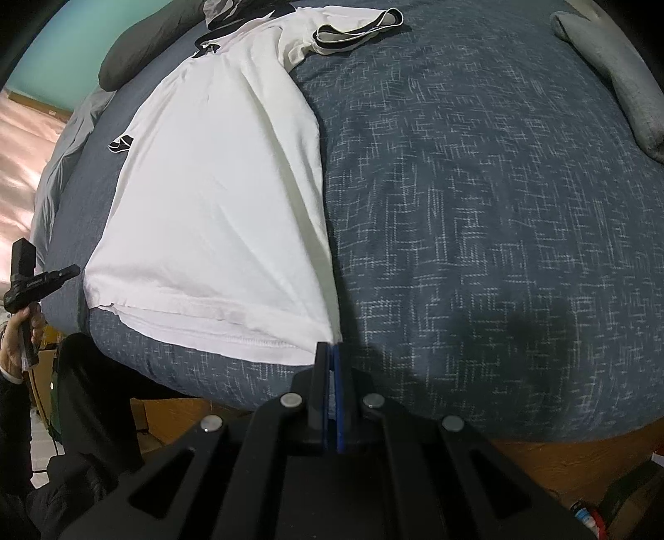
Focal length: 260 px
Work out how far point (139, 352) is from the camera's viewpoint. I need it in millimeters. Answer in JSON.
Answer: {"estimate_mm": 228}
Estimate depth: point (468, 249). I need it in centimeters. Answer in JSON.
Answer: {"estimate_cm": 13.2}
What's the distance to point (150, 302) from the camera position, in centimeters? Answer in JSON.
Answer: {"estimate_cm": 20.5}
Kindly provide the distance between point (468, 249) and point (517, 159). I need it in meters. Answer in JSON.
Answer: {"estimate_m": 0.088}
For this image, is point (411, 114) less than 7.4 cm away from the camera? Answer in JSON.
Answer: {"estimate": false}
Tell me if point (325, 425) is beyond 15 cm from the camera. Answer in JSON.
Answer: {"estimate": false}
